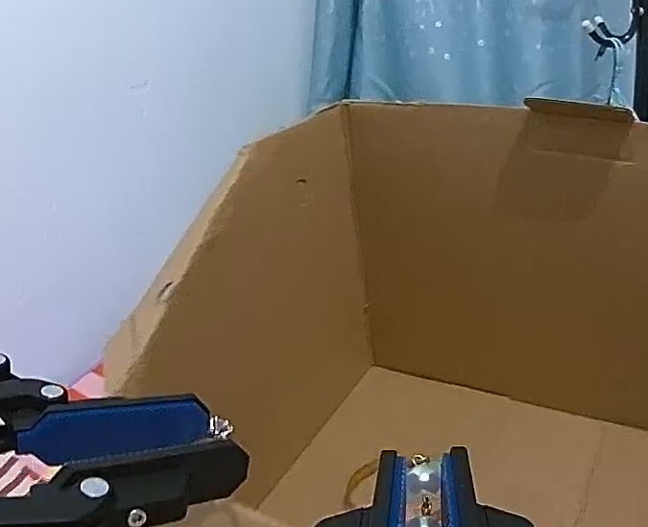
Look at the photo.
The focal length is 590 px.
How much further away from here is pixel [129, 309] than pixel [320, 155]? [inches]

28.8 in

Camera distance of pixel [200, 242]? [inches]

11.4 in

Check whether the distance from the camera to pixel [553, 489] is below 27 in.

yes

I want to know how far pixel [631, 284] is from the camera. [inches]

12.5 in

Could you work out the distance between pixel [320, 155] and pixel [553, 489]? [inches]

10.0 in

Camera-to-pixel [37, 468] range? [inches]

16.1 in

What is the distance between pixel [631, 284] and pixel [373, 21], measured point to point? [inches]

44.2 in

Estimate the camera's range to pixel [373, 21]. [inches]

50.5 in

